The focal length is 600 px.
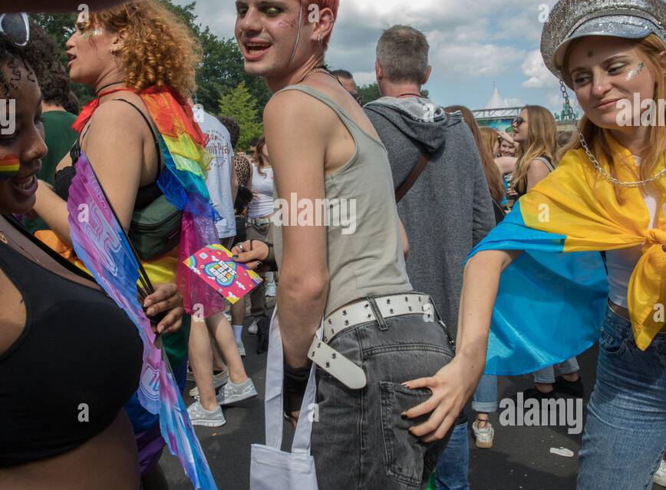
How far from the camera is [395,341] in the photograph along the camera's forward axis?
168 centimetres

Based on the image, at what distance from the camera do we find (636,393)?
208 cm

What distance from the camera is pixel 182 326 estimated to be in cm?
248

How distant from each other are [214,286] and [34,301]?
2.94 feet

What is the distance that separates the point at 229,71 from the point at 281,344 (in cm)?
6358

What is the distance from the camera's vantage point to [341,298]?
1750 millimetres

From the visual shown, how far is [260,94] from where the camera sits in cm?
5842

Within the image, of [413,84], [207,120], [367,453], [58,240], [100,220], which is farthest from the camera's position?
[207,120]

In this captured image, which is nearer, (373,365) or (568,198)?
(373,365)

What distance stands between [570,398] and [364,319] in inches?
146

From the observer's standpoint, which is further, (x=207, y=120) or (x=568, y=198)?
(x=207, y=120)

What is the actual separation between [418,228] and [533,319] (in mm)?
809

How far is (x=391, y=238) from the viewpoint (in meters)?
1.86

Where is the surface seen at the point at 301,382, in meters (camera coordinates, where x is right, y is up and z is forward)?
(-0.09, -0.41, 1.78)

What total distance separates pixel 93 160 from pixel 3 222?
594 mm

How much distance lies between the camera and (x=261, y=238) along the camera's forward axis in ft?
24.2

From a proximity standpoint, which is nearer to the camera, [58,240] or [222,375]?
[58,240]

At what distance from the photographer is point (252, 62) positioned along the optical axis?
1984 millimetres

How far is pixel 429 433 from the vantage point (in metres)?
1.64

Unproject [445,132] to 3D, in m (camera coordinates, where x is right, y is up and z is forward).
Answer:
(0.56, 0.56, 3.02)

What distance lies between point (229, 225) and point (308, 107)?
13.2ft

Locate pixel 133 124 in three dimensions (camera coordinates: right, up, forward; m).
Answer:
(-0.75, 0.45, 2.25)

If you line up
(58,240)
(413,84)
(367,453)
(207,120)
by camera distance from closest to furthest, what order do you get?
(367,453) < (58,240) < (413,84) < (207,120)
